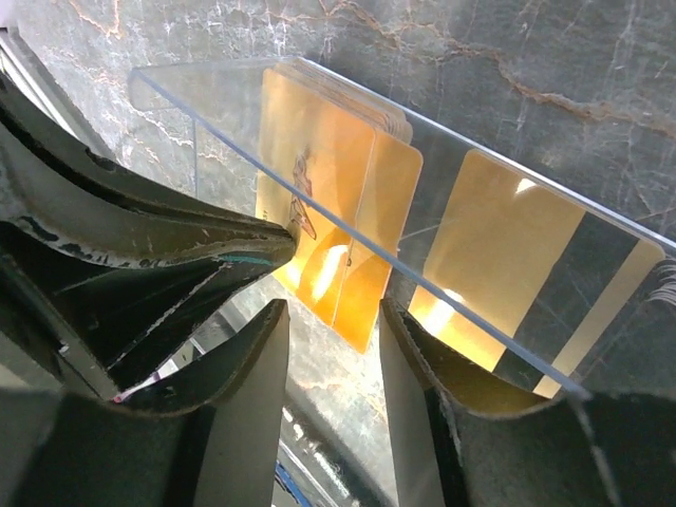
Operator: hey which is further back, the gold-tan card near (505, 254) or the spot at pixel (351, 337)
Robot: The spot at pixel (351, 337).
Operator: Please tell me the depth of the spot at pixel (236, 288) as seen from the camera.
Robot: About 17.0cm.
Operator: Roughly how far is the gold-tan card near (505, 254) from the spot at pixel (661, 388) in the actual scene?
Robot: About 5.0cm.
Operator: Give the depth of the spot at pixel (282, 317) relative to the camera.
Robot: About 12.5cm.
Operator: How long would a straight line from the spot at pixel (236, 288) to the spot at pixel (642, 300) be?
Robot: About 12.7cm.
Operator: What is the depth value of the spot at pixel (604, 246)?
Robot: About 11.4cm.
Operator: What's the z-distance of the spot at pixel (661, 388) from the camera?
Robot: About 11.0cm.
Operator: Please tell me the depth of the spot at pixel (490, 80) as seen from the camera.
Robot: About 12.0cm.
